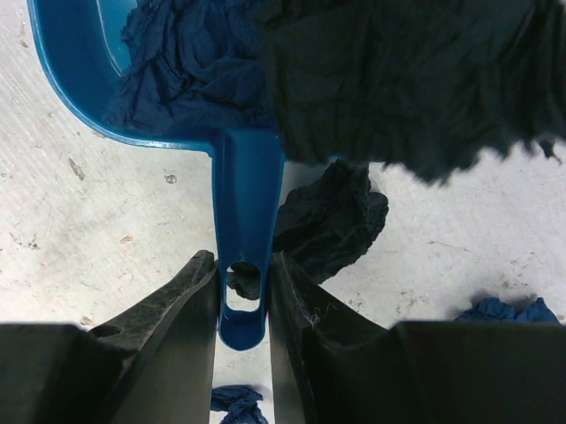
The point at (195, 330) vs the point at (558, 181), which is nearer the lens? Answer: The point at (195, 330).
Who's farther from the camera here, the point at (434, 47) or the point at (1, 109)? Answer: The point at (1, 109).
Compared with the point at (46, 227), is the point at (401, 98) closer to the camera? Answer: Yes.
